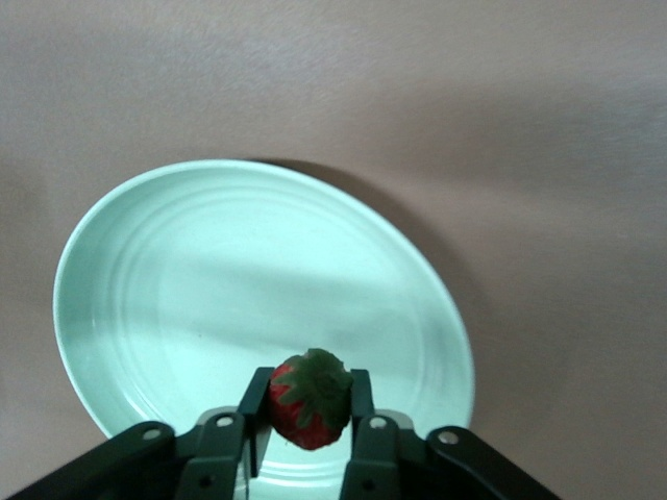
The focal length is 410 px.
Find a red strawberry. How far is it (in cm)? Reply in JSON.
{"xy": [309, 390], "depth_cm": 13.1}
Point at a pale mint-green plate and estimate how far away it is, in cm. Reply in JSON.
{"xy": [212, 270], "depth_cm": 19.5}
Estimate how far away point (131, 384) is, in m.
0.219
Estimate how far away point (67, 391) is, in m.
0.250
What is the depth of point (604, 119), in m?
0.145
